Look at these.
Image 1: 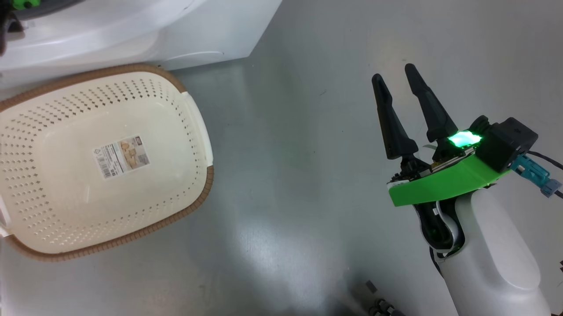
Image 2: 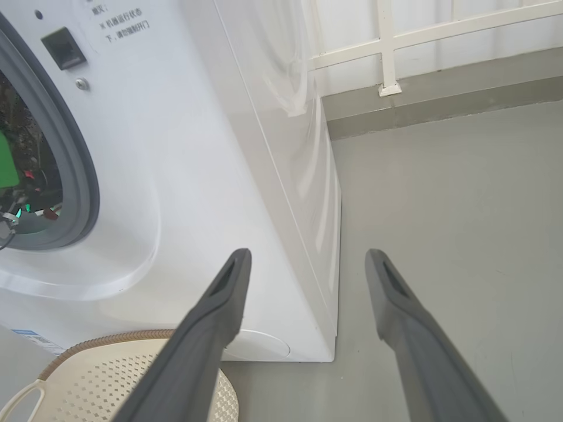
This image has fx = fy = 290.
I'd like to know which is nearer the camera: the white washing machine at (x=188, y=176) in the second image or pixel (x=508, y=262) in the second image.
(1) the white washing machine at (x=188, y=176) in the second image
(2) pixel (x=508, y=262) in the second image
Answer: 1
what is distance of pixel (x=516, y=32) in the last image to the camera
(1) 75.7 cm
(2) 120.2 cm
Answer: 1
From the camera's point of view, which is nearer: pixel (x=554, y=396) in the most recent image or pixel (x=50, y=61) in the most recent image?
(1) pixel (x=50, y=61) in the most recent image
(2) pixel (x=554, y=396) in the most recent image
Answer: 1
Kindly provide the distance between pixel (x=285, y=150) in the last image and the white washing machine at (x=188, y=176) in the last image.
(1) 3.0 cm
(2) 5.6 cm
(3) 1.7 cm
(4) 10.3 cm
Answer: 4
